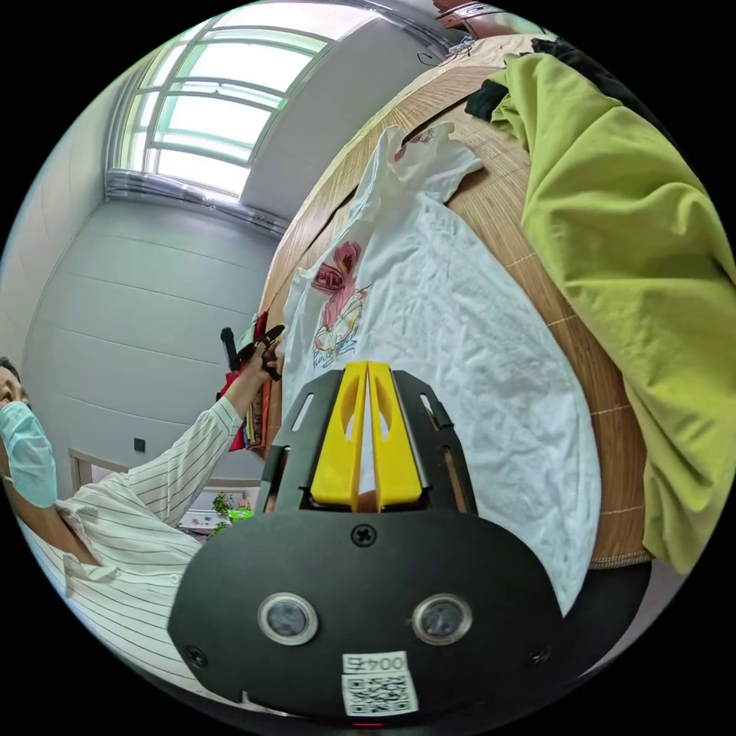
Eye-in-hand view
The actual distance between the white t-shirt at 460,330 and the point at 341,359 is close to 0.202 m.
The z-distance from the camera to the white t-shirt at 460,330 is 0.180 m.
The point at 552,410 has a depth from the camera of 0.109 m.
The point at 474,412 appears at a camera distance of 0.158 m.
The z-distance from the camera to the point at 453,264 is 0.192 m.
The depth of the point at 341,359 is 0.336 m.
